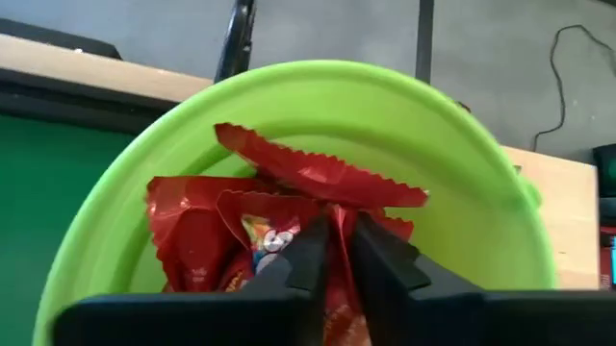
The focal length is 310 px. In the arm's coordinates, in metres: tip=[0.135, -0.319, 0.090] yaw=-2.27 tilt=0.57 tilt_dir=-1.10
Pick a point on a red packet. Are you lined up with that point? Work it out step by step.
Red packet: at (320, 174)
Spot straight below the gripper: (293, 225)
Gap right in the image ≈ -0.011 m (as if seen from straight overhead; perspective puts the point's pixel right of the landing spot)
Gap up in the image ≈ 0.017 m
Image right, in the arm's axes = (cos(yaw), sin(yaw)) = (cos(-2.27), sin(-2.27)) = (-0.644, -0.765)
Image up, in the arm's axes = (-sin(yaw), cos(yaw)) = (0.765, -0.644)
Move = gap right × image right + gap up × image up = -0.011 × (-0.644, -0.765) + 0.017 × (0.765, -0.644) = (0.020, -0.003) m
New position = tip + move = (0.135, -0.319) + (0.020, -0.003) = (0.155, -0.322) m
Length of the move = √(0.020² + (-0.003)²) = 0.02022 m
Lined up (within 0.02 m)? 0.02022 ≥ 0.02, so no
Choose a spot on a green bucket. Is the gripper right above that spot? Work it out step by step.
Green bucket: at (347, 110)
Spot straight below the gripper: (293, 225)
Gap right in the image ≈ 0.001 m
Gap up in the image ≈ 0.042 m
Image right, in the arm's axes = (cos(yaw), sin(yaw)) = (cos(-2.27), sin(-2.27)) = (-0.644, -0.765)
Image up, in the arm's axes = (-sin(yaw), cos(yaw)) = (0.765, -0.644)
Move = gap right × image right + gap up × image up = 0.001 × (-0.644, -0.765) + 0.042 × (0.765, -0.644) = (0.031, -0.028) m
New position = tip + move = (0.135, -0.319) + (0.031, -0.028) = (0.166, -0.347) m
Length of the move = √(0.031² + (-0.028)²) = 0.042 m
Lined up (within 0.02 m)? 0.042 ≥ 0.02, so no
